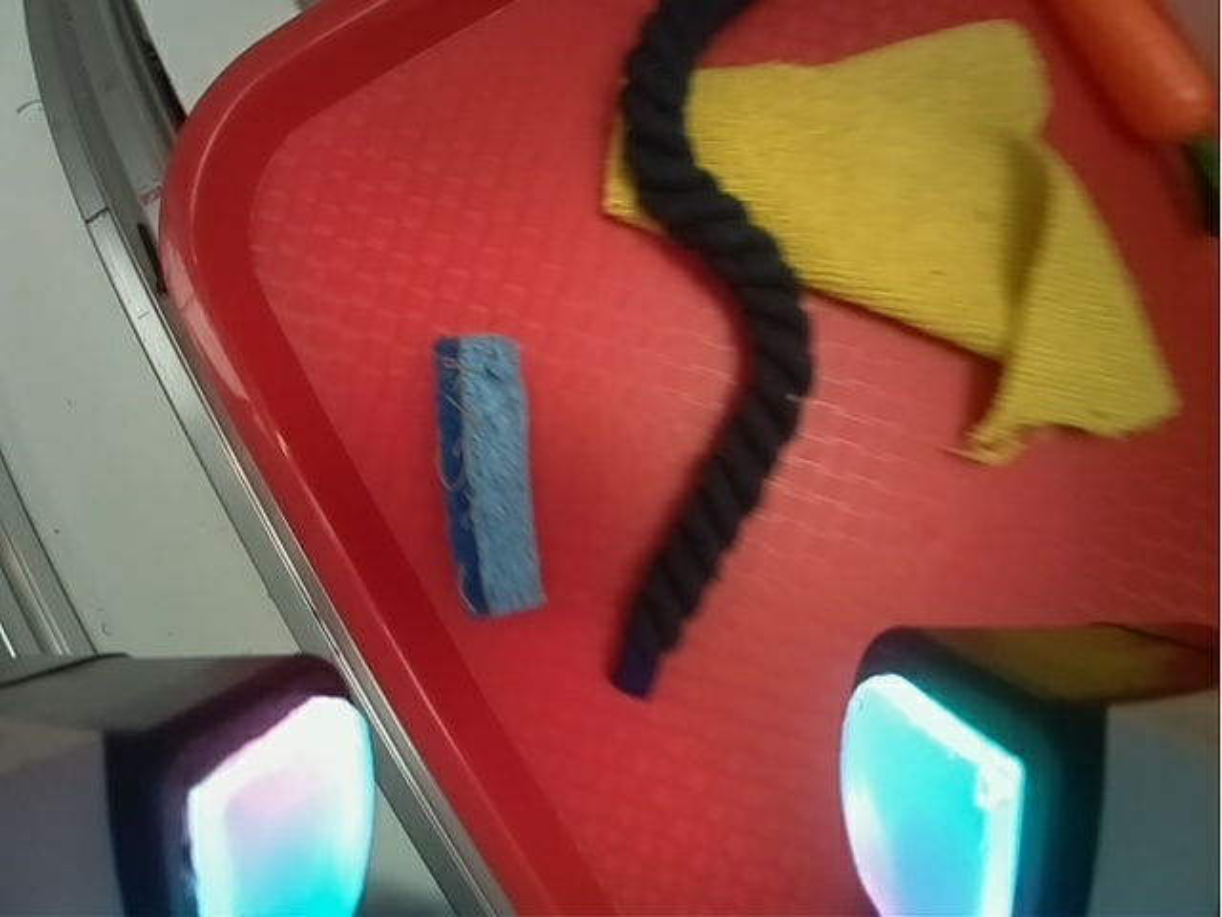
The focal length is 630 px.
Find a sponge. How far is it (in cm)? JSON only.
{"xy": [482, 392], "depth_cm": 14.7}
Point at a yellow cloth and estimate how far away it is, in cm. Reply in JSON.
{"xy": [902, 176], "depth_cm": 15.6}
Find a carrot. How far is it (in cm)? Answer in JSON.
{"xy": [1165, 96], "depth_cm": 14.9}
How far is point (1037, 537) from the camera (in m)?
0.168
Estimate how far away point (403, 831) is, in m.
0.178
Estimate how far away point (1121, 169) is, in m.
0.164
